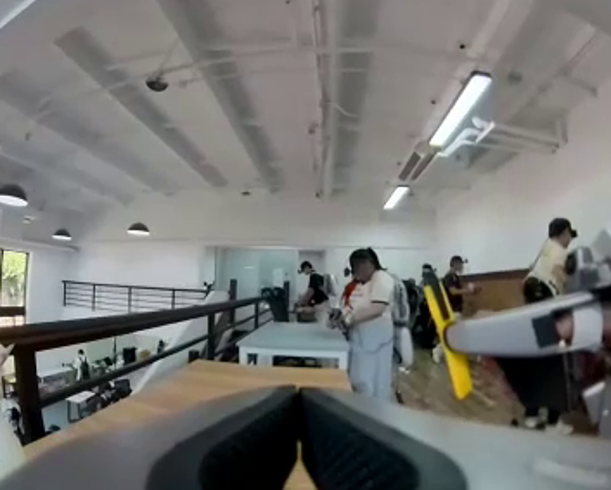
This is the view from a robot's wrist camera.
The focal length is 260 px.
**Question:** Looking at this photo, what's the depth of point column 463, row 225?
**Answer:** The depth is 482 cm.

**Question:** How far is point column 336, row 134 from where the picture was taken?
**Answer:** About 377 cm.

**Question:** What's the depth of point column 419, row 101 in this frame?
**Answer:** Depth: 305 cm.

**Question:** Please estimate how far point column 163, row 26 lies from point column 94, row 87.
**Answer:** It's about 150 cm.

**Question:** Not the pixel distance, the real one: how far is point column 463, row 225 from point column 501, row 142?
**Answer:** 234 cm

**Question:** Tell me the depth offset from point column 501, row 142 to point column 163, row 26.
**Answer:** Estimated -72 cm.

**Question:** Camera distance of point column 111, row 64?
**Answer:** Around 242 cm.

